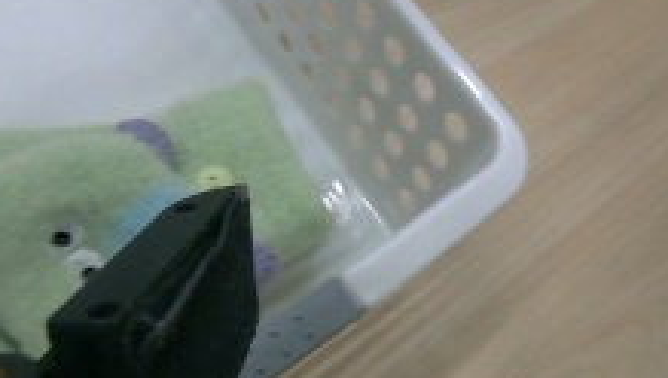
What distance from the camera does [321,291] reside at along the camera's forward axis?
0.143m

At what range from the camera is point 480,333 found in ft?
0.768

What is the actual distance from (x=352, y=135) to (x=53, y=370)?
177mm

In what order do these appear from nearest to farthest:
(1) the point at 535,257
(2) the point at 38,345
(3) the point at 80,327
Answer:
(3) the point at 80,327, (2) the point at 38,345, (1) the point at 535,257

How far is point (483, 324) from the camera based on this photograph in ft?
0.774

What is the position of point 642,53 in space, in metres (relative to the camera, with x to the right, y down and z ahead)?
(0.157, -0.069, 0.316)

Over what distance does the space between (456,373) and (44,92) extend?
0.174 metres

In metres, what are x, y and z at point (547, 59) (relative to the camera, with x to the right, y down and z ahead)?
(0.101, -0.062, 0.302)

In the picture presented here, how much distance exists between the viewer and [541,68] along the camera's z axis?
0.979 feet

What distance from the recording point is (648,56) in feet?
1.034

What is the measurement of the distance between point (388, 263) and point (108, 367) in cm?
8.9

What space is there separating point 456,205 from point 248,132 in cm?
7.7

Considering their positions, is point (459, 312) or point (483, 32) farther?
point (483, 32)

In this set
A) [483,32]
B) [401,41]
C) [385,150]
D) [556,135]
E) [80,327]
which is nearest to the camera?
[80,327]

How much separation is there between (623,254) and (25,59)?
0.239 m

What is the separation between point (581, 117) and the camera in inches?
11.38

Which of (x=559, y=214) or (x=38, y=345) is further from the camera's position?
(x=559, y=214)

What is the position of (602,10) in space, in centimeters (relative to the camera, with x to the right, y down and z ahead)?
(13.9, -9.3, 32.4)

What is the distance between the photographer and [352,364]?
0.222 meters

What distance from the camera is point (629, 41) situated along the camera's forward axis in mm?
318

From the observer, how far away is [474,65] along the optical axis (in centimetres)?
29.1

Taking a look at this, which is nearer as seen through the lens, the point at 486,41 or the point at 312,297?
the point at 312,297
